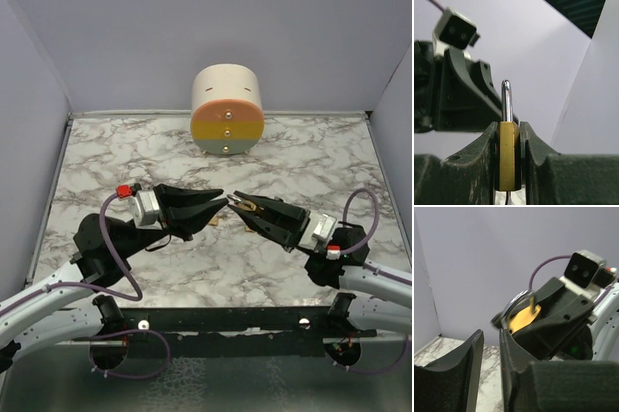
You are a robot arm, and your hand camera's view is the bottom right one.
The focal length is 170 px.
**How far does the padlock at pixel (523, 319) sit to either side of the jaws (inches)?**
right by 1.2

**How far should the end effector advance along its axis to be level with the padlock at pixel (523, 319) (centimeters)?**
1.8

